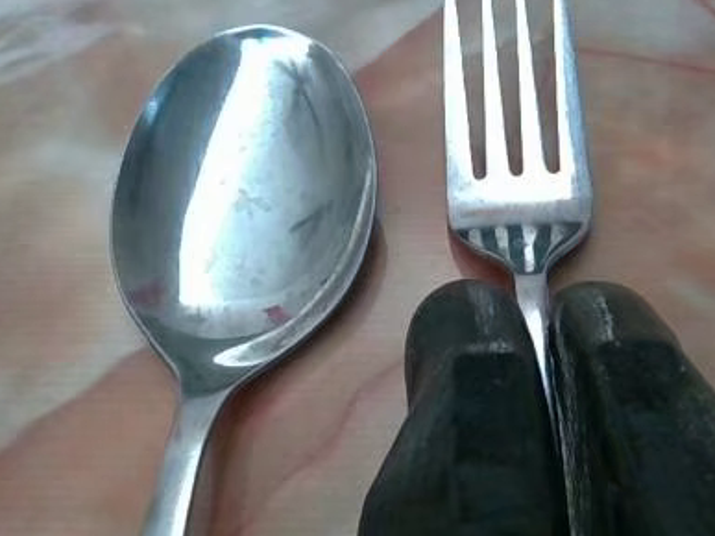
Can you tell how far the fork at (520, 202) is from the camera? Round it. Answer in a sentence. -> The z-distance from the camera to the fork at (520, 202) is 0.13 meters.
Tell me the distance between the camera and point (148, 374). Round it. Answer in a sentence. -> The camera depth at point (148, 374) is 0.12 meters.
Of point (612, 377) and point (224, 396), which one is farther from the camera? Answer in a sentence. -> Of point (224, 396) and point (612, 377), the more remote from the camera is point (224, 396).
